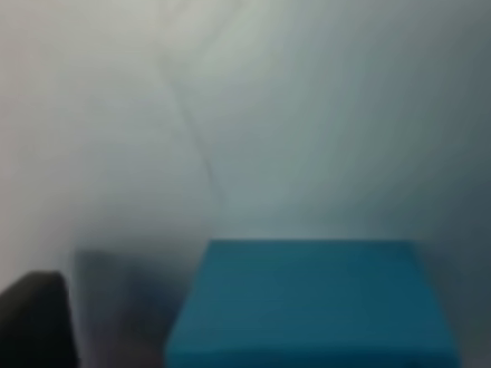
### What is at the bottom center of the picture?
a blue box-like object

### Sideways move to line up with the blue block @ (311, 315), please. Give it in mm.
right by 1

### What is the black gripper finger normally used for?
gripping objects

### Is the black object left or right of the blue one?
left

